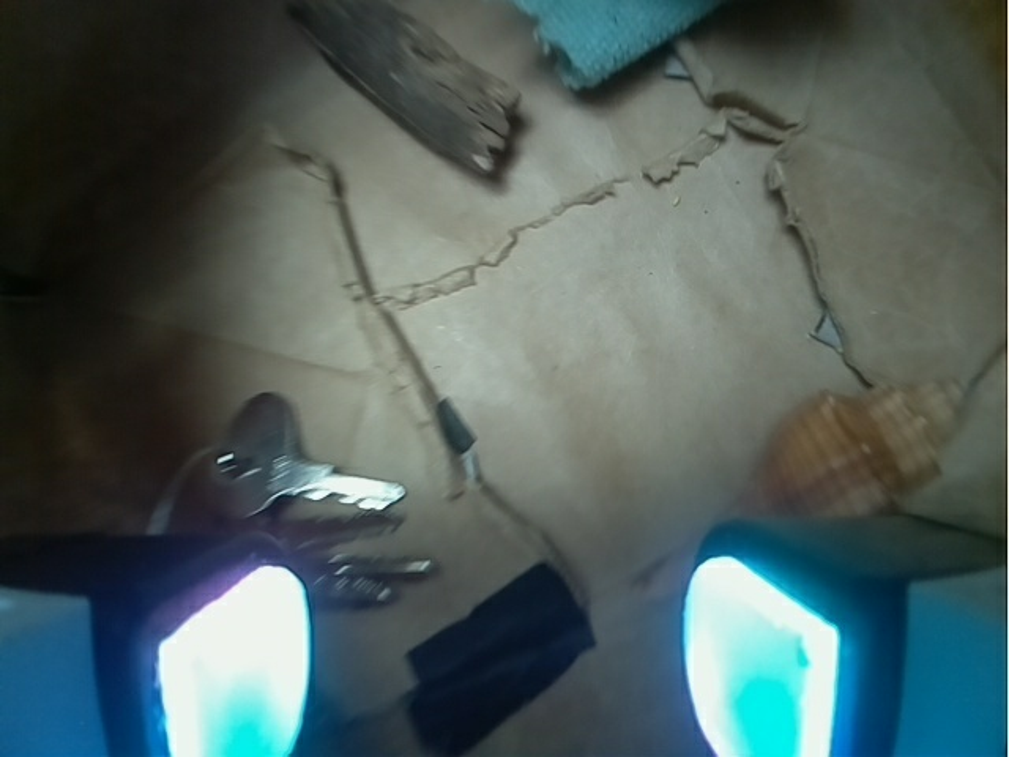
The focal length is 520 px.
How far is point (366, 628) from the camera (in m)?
0.139
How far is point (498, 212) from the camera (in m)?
0.139
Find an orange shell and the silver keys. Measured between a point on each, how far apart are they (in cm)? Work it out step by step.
Orange shell: at (864, 451), depth ≈ 10.4 cm
Silver keys: at (314, 481), depth ≈ 14.1 cm
Offset in the image plane ≈ 12.6 cm
Depth offset = 14.1 - 10.4 = 3.7 cm
Distance = √(offset in the image plane² + depth offset²) = √(12.6² + 3.7²) = 13.1 cm
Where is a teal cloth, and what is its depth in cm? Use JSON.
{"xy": [607, 27], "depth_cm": 11.4}
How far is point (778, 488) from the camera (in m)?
0.115
